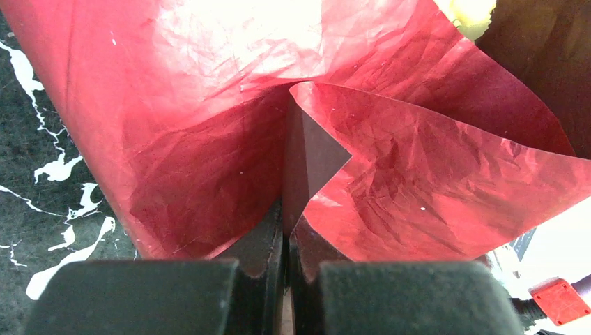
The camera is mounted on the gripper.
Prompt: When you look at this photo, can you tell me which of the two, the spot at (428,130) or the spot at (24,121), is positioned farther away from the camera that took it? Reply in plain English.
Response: That's the spot at (428,130).

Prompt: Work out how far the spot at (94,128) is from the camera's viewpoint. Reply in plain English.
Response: Depth: 92 millimeters.

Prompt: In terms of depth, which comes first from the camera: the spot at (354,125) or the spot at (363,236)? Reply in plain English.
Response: The spot at (354,125) is in front.

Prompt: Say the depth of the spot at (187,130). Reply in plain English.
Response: 107 millimeters, roughly.

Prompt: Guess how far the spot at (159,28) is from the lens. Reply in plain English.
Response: Maybe 89 millimeters.

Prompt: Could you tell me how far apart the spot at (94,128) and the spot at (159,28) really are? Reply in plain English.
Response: Best guess: 36 millimeters.

